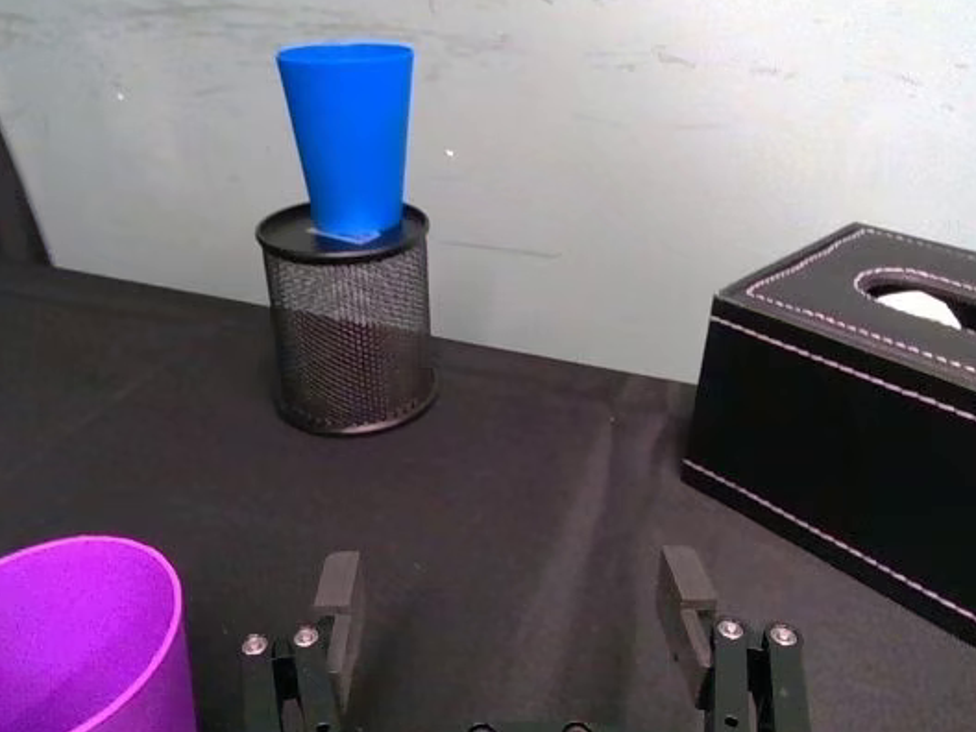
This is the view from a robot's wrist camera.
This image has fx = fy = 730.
What's the physical length of the blue cup located at (344, 89)?
Options: 0.095 meters | 0.343 meters | 0.181 meters | 0.050 meters
0.095 meters
Estimate the blue cup located at (344, 89)'s real width, not how big it looks in the image.
Options: 0.409 meters | 0.050 meters | 0.100 meters | 0.202 meters
0.050 meters
Where along the depth axis is the blue cup located at (344, 89), counting from the camera?
Options: 0.184 meters | 0.311 meters | 0.528 meters | 0.108 meters
0.311 meters
